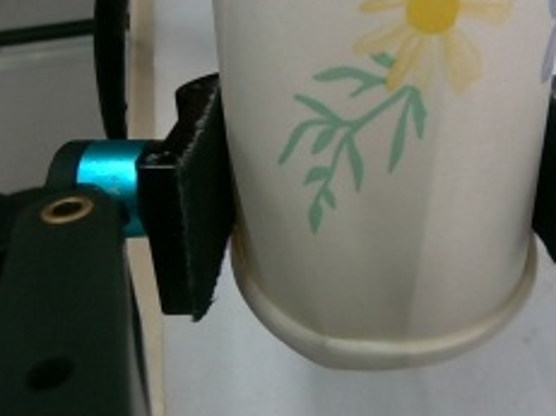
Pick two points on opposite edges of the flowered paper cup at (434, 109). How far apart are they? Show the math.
Real size ≈ 5.2 cm
Endpoints: (225, 109), (547, 109)
Size in pixels = 547 − 225 = 322 px
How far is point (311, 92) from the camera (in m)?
0.075
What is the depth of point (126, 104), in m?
0.270
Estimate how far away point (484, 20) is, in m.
0.071
